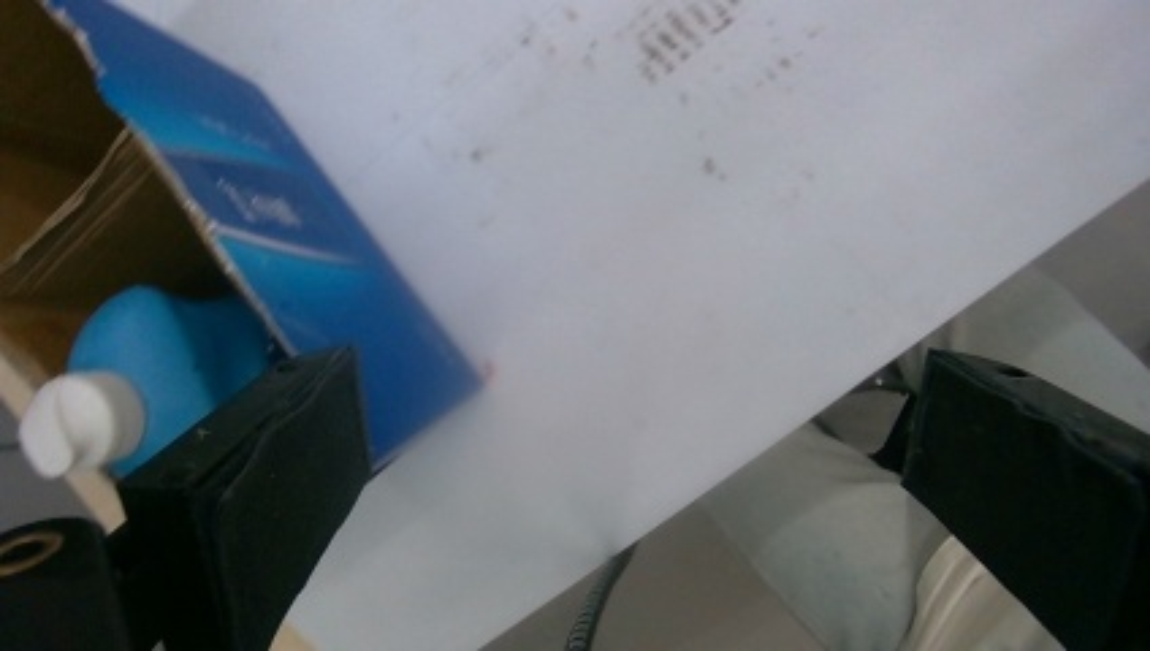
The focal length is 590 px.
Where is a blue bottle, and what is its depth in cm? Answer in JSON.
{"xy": [169, 359], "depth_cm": 22.0}
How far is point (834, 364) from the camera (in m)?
0.363
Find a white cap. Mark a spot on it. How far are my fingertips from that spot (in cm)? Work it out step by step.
Where the fingertips would meet: pixel (628, 359), depth ≈ 11.2 cm
White cap: pixel (74, 424), depth ≈ 19.1 cm
Forward = object depth − fingertip depth = 19.1 − 11.2 = 7.9 cm
Right of the fingertips ≈ -17.4 cm
Down from the fingertips ≈ 2.6 cm
Distance = √(forward² + right² + down²) = √(7.9² + (-17.4)² + 2.6²) = 19.3 cm
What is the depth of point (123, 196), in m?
0.233
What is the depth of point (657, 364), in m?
0.371
